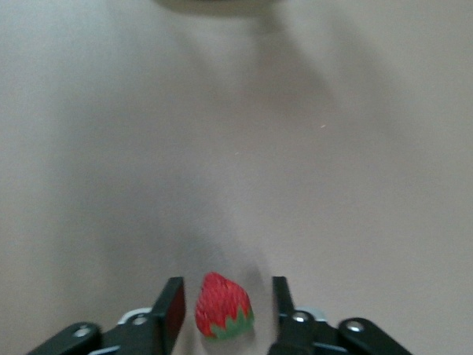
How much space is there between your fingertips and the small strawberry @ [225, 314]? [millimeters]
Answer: 7mm
